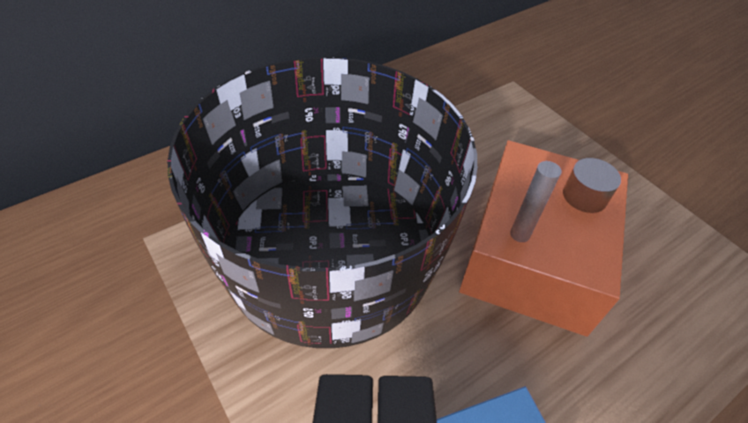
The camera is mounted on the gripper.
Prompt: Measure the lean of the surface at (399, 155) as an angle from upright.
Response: 7 degrees

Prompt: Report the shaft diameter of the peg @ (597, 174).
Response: 2.8 cm

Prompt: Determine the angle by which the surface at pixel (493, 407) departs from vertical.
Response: 90 degrees

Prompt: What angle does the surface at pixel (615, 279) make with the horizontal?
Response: 1 degree

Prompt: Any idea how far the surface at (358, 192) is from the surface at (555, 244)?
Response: 14.4 cm

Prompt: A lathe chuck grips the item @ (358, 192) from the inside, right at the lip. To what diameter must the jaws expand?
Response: 15.6 cm

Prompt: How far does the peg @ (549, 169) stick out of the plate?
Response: 5.5 cm

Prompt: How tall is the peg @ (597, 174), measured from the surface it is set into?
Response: 2.0 cm

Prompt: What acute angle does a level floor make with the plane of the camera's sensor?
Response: 40 degrees

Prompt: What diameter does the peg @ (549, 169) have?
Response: 1.2 cm

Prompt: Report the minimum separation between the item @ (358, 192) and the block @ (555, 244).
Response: 1.4 cm

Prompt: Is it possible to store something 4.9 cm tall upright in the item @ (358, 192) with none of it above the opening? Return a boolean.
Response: true

